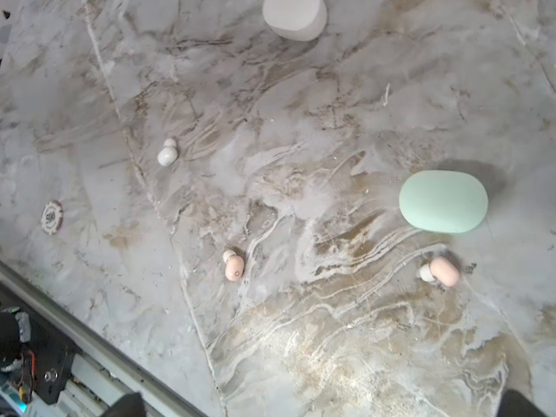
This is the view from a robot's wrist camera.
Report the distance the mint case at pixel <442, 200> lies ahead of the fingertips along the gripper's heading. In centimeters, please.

About 16.1cm.

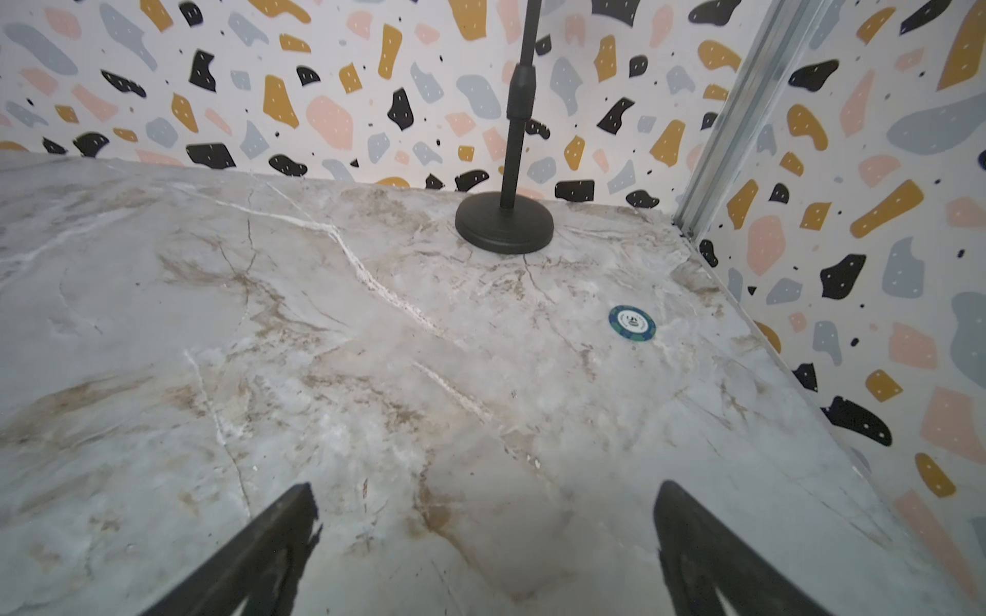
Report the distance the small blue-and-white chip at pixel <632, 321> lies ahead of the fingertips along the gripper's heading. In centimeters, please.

About 20.7cm.

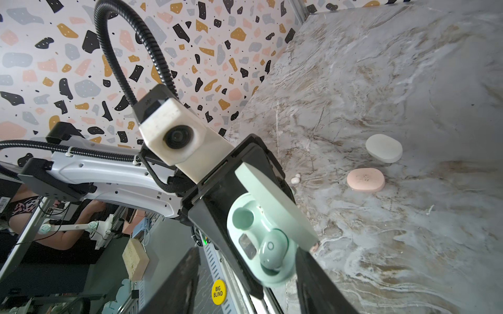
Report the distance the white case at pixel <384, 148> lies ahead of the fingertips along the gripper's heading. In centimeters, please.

About 23.6cm.

